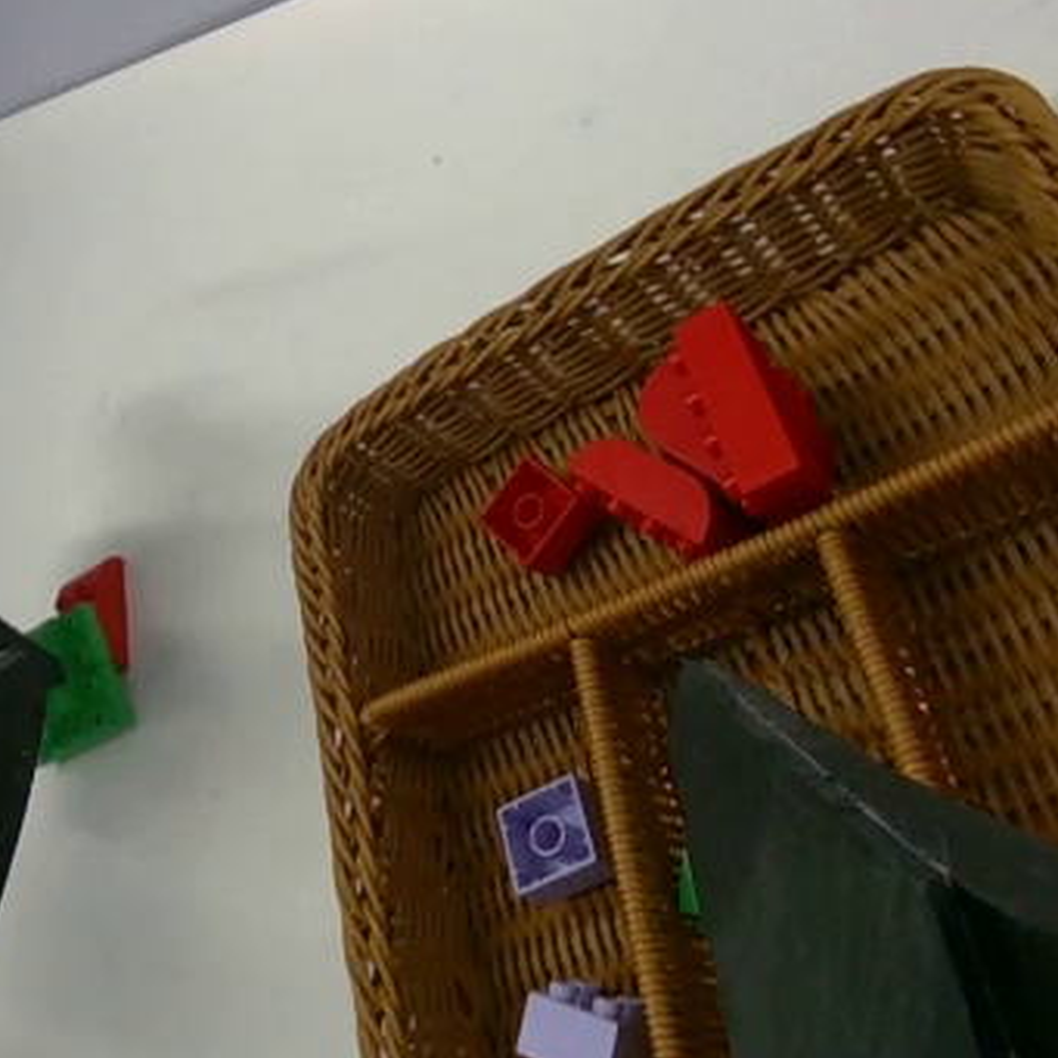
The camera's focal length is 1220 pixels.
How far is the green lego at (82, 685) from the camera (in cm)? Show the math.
Physical span ≈ 7.1 cm
Edge pixels: (78, 606), (86, 752)
Span in pixels = √((86 − 78)² + (752 − 606)²) = 146 px
Distance from the camera = focal length × physical span ÷ span in pixels = 1220 × 7.1 ÷ 146 = 59.3 cm
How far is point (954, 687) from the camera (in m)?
0.359
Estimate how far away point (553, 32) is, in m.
0.566
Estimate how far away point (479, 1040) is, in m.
0.405
